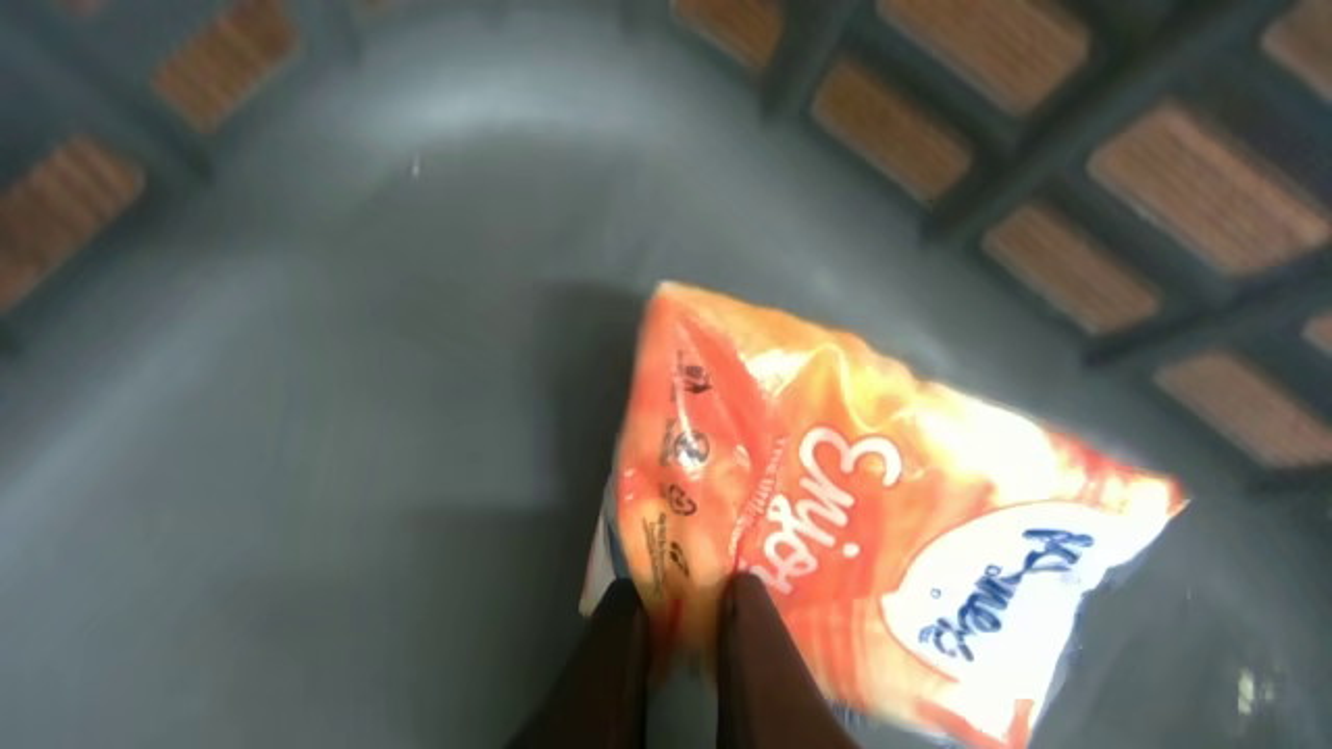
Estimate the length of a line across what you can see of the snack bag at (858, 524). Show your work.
Physical size ≈ 7.5 cm
Edge pixels: (620, 440), (1079, 602)
Apparent size = sqrt((1079 - 620)^2 + (602 - 440)^2) = 487 px
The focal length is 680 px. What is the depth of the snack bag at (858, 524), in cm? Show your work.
Distance = focal length * physical size / apparent size = 680 * 7.5 / 487 = 10.5 cm
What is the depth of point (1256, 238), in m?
0.084
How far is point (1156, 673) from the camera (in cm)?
11.7
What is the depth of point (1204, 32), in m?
0.072
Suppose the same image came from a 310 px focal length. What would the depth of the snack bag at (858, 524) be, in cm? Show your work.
Distance = focal length * physical size / apparent size = 310 * 7.5 / 487 = 4.8 cm
